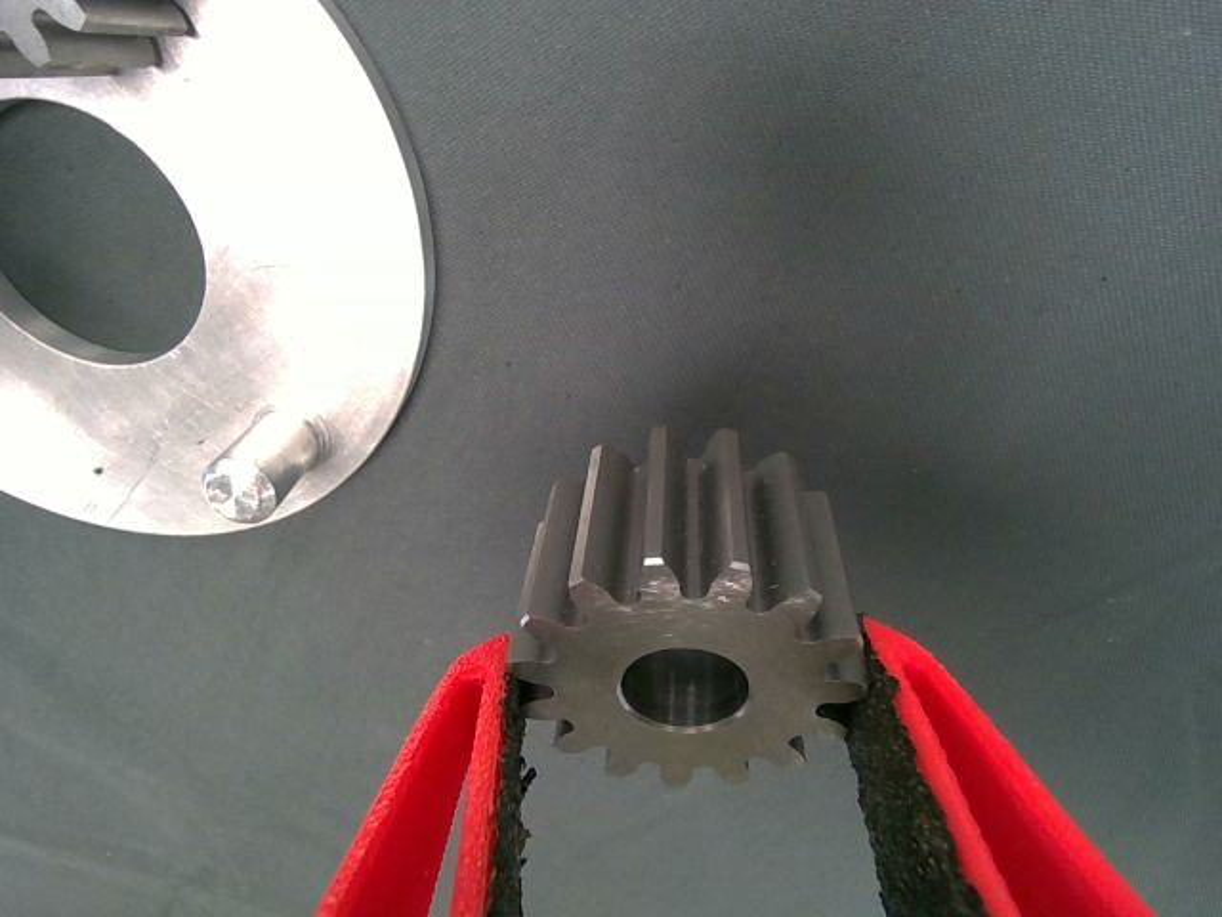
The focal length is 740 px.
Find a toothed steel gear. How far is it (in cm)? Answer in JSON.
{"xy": [690, 639], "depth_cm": 8.2}
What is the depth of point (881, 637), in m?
0.084
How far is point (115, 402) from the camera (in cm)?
16.1
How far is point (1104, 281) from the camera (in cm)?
14.3
